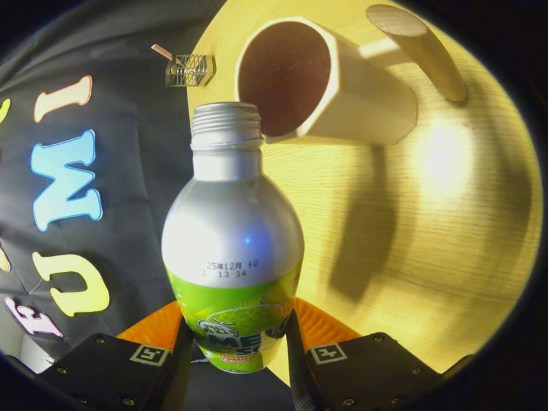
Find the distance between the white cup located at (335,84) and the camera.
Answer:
It's roughly 0.081 m from the lens.
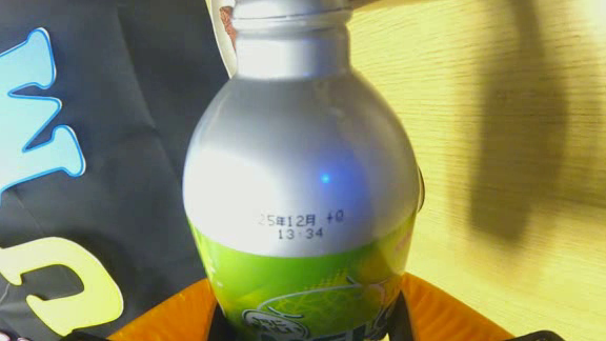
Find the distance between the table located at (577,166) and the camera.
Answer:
It's roughly 0.159 m from the lens.
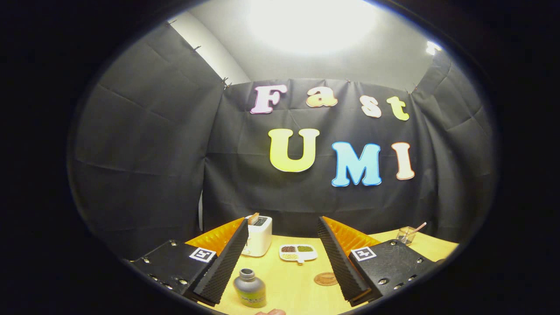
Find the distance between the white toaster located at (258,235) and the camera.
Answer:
It's roughly 0.428 m from the lens.
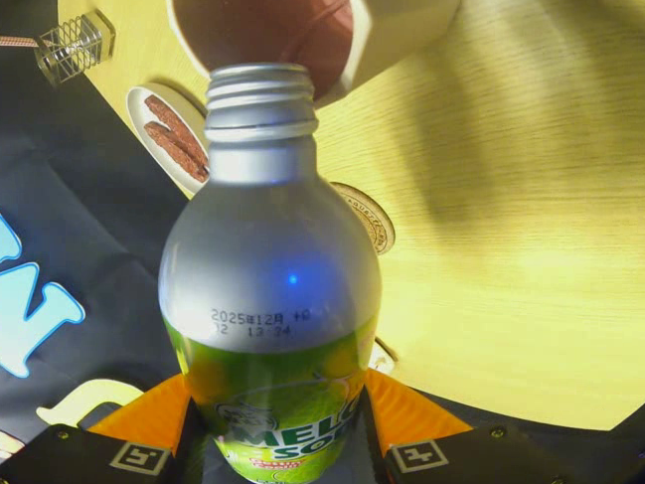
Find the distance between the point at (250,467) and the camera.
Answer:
It's roughly 0.109 m from the lens.
